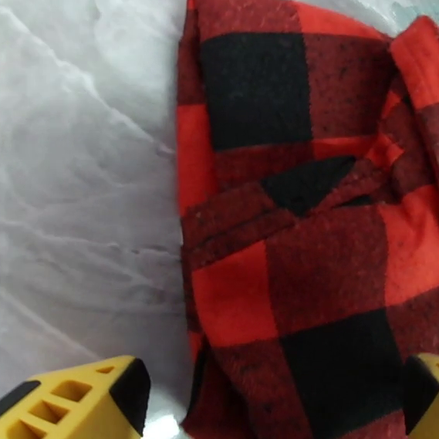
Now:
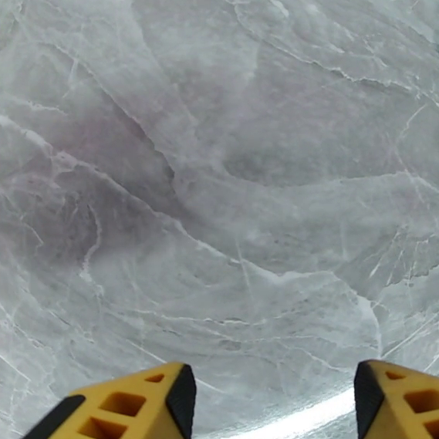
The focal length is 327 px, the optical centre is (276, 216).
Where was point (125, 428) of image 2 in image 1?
on the gripper
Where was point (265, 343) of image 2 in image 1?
hidden
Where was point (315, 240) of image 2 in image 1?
hidden
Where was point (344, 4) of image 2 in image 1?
out of view
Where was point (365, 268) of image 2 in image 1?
hidden
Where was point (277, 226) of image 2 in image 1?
hidden
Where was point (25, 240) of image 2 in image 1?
out of view
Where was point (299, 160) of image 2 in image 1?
hidden
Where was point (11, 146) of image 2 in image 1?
out of view
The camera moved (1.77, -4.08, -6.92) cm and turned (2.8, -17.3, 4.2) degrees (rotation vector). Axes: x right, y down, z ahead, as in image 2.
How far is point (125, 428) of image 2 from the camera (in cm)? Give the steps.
Same point in image 1: it moves with the camera, so can't triangulate
Estimated depth ≈ 5.3 cm
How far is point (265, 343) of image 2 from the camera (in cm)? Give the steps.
Same point in image 1: hidden, so can't triangulate
Estimated depth ≈ 18.1 cm
